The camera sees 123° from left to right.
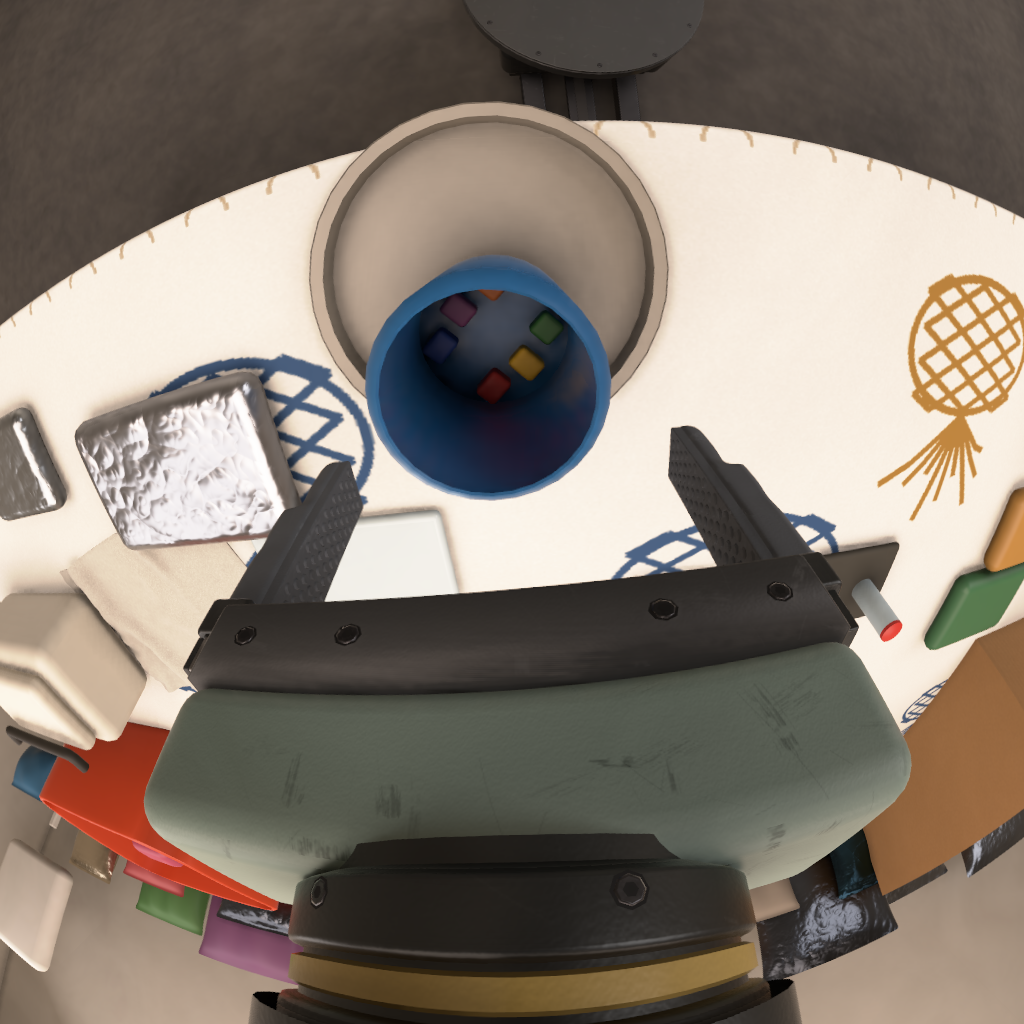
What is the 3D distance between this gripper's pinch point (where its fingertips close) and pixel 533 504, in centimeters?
21.5

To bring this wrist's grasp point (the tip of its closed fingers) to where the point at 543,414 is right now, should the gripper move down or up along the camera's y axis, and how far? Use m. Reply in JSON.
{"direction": "up", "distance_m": 0.042}

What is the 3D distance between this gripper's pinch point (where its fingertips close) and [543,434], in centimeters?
9.8

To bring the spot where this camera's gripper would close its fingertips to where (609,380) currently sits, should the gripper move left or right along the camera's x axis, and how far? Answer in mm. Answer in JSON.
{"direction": "right", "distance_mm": 41}

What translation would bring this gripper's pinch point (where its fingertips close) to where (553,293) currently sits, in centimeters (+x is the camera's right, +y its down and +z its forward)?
(1.6, -6.8, 0.6)

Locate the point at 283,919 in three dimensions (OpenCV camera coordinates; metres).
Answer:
(-0.588, 1.048, 0.810)

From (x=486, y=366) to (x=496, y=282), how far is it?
0.475ft

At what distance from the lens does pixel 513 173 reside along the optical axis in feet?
0.787

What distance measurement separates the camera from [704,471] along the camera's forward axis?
0.128 metres

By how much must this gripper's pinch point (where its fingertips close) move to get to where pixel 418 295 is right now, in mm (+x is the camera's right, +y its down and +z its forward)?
(-36, -68, 5)

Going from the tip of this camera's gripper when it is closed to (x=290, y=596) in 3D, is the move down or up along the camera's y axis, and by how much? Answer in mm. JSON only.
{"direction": "down", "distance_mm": 37}

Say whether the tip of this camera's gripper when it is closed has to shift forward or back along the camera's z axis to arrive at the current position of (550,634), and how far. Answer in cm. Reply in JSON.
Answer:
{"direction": "back", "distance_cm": 9.4}

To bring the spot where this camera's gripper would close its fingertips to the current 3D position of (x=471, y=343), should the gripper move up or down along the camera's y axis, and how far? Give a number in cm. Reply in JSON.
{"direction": "up", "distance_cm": 9.5}

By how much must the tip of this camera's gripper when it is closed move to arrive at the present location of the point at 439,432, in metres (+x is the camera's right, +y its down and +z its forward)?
(-0.039, -0.028, 0.095)

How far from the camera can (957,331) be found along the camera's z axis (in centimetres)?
27.9

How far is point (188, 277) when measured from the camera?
0.864 ft

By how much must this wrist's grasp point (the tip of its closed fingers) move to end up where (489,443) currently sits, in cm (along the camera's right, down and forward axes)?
(-1.2, -2.3, 10.4)

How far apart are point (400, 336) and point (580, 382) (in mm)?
98

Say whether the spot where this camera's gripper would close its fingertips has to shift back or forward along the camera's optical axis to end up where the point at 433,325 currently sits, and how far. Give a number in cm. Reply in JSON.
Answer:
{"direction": "forward", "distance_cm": 12.8}

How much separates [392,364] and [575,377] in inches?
3.98
